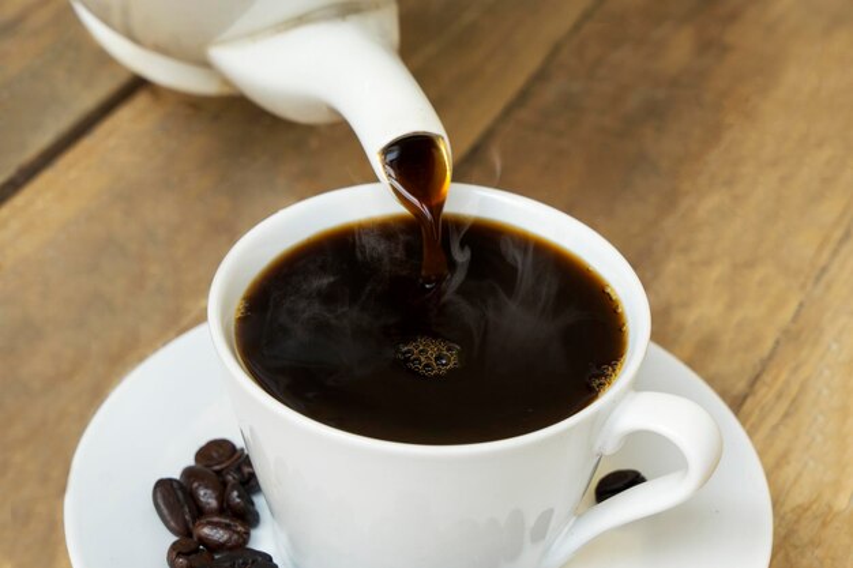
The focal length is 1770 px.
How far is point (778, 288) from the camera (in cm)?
40.7
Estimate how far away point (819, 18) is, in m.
0.509
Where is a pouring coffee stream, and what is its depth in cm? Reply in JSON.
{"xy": [423, 194], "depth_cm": 34.0}
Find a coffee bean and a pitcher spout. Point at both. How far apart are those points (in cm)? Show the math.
Coffee bean: at (175, 507), depth: about 31.7 cm
Pitcher spout: at (333, 78), depth: about 37.8 cm
Offset in the image plane: about 8.7 cm
Depth offset = 37.8 - 31.7 = 6.1 cm
Straight-line distance = sqrt(offset in the image plane^2 + depth offset^2) = sqrt(8.7^2 + 6.1^2) = 10.6 cm
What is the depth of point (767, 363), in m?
0.385
